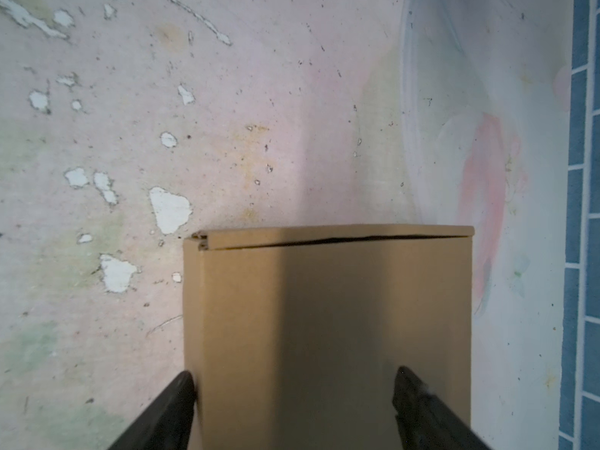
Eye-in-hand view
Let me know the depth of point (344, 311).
Roughly 0.109 m.
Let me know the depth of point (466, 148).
Roughly 0.250 m.
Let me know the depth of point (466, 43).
Roughly 0.252 m.
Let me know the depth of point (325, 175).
Roughly 0.171 m.
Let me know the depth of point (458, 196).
Roughly 0.244 m.
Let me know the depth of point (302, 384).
Roughly 0.099 m.
